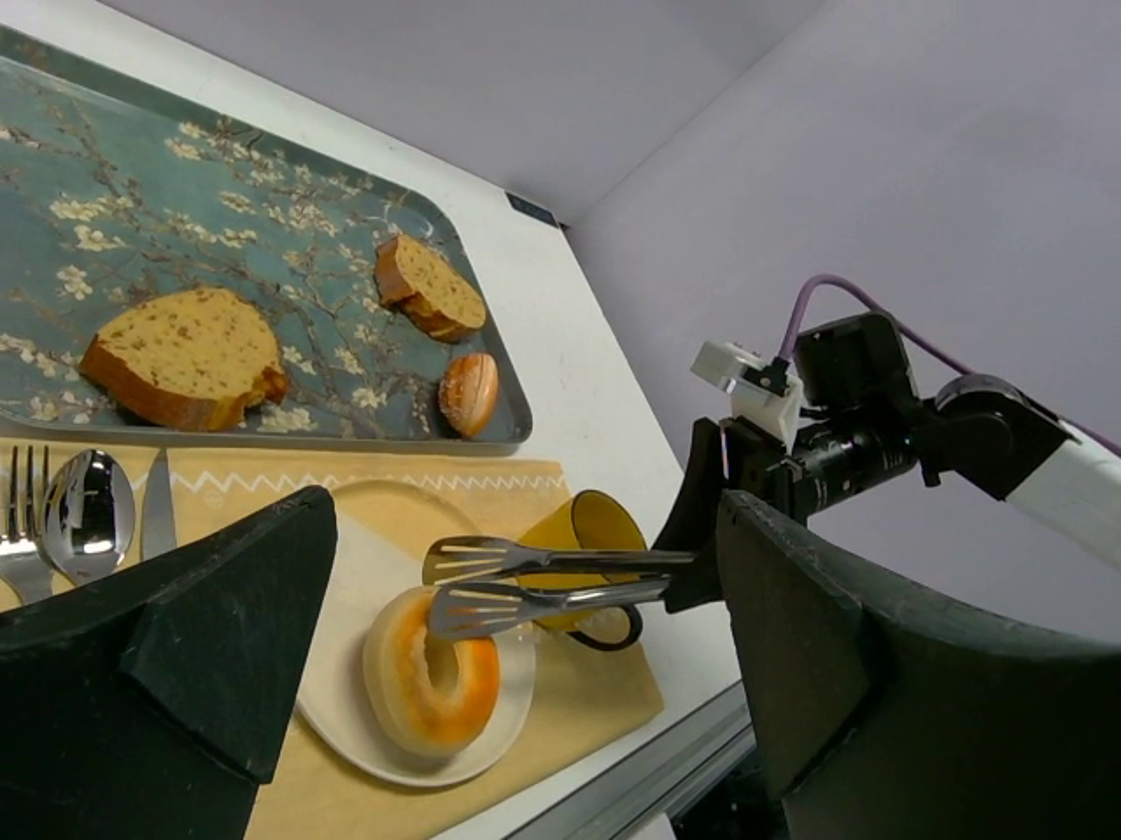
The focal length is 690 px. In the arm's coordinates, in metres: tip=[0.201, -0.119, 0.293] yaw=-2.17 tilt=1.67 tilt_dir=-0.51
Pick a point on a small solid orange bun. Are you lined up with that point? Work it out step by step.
Small solid orange bun: pixel (430, 686)
Spot straight below the gripper: (68, 809)
Offset right in the image ~ 0.140 m
Offset up in the image ~ 0.087 m
Image right, in the arm's axes = (cos(yaw), sin(yaw)) = (cos(-2.17), sin(-2.17)) = (-0.564, -0.826)
Image up, in the arm's axes = (-sin(yaw), cos(yaw)) = (0.826, -0.564)
Move = offset right * image right + offset up * image up = 0.140 * (-0.564, -0.826) + 0.087 * (0.826, -0.564) = (-0.007, -0.165) m
New position = tip + move = (0.201, -0.119) + (-0.007, -0.165) = (0.194, -0.284) m
Distance to move = sqrt((-0.007)**2 + (-0.165)**2) = 0.165 m
Lined up (within 0.02 m)? 0.165 >= 0.02, so no
